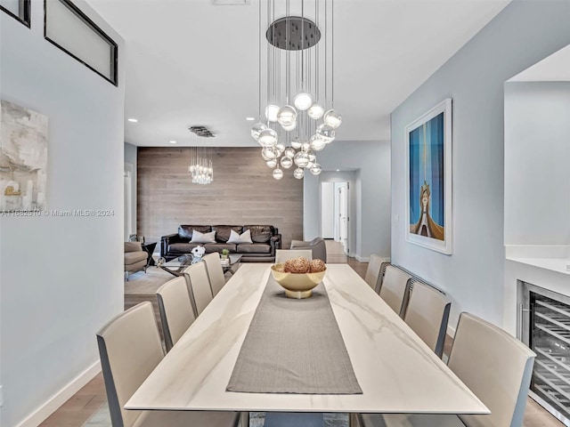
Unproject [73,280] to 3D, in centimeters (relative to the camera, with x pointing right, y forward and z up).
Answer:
(-145, 219, -46)

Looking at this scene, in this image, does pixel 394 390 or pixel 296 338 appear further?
pixel 296 338

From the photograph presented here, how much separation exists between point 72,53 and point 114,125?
24.2 inches

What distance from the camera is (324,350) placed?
4.03 feet

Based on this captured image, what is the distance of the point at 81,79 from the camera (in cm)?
229

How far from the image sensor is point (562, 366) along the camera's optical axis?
6.33ft

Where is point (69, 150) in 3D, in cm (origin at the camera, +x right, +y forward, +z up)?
(-145, 215, 42)

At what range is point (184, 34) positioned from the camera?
2.68 metres

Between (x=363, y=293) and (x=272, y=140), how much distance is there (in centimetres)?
113

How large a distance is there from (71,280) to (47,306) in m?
0.25

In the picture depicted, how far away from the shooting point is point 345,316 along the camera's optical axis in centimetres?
162

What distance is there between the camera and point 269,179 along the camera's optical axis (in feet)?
25.8

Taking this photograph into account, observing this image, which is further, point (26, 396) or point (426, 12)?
point (426, 12)

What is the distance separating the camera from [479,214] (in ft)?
8.80

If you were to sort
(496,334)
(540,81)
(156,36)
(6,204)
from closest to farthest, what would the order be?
(496,334) < (6,204) < (540,81) < (156,36)

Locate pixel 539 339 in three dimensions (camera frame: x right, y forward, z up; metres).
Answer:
(1.68, 2.11, -0.83)

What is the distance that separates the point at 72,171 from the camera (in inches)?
86.0

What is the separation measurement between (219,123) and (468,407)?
5.44 m

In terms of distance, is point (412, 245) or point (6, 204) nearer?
point (6, 204)

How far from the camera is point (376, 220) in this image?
7473 millimetres

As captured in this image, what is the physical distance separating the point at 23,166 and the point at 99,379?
1.65m

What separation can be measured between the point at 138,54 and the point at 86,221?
1.76 meters

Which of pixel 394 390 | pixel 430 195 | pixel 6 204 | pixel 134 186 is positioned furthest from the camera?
pixel 134 186
